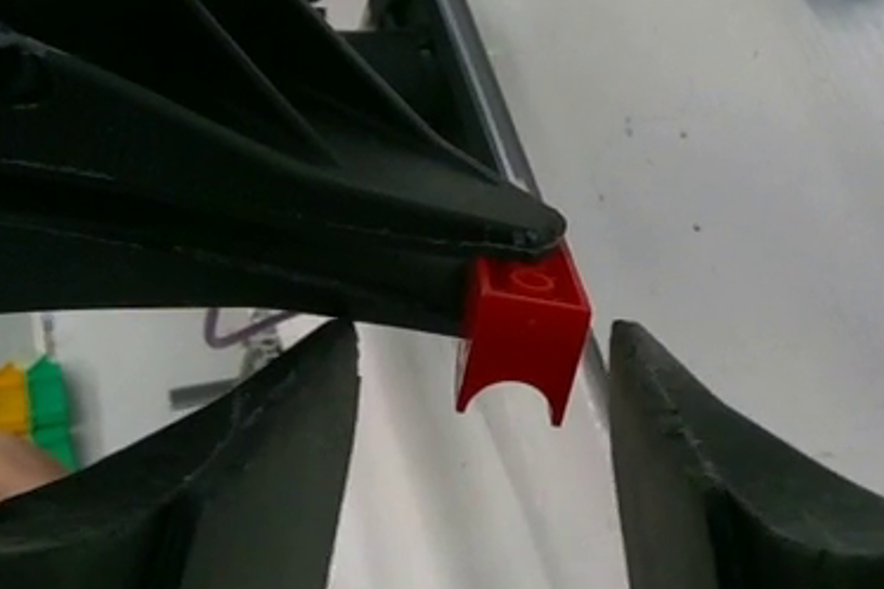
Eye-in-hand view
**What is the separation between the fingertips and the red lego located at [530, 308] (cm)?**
I estimate 2.3 centimeters.

